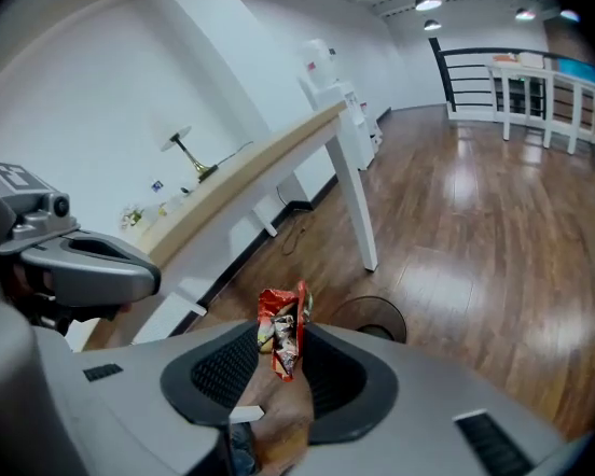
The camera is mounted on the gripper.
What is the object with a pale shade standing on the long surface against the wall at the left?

A table lamp

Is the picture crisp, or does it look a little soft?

It looks a little soft and blurry, with fine details smeared.

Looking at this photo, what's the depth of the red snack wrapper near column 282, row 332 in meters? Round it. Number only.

0.10

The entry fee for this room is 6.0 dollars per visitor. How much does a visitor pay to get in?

6.0 dollars

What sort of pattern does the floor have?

The floor has a brown wood-grain plank pattern with a glossy sheen.

